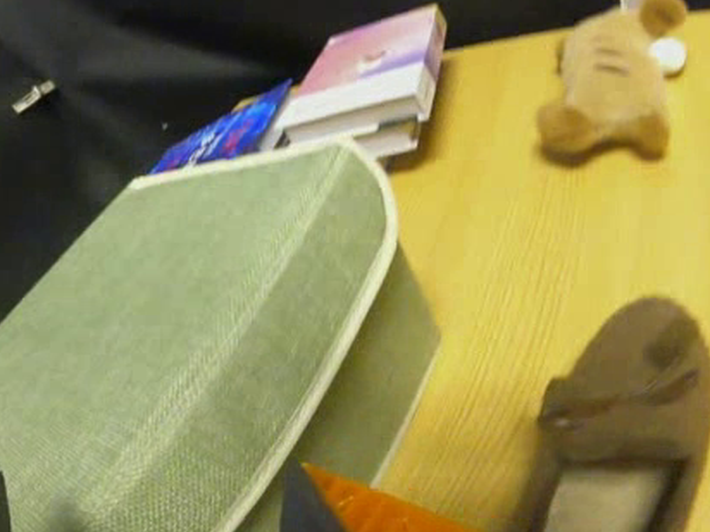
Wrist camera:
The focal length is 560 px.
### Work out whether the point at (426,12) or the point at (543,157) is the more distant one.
The point at (426,12)

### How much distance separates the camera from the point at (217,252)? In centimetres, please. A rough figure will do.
About 26 centimeters

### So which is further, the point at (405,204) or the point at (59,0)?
The point at (59,0)

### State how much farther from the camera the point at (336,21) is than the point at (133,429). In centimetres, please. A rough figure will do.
About 64 centimeters

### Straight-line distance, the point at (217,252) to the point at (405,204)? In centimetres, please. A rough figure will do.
About 31 centimeters

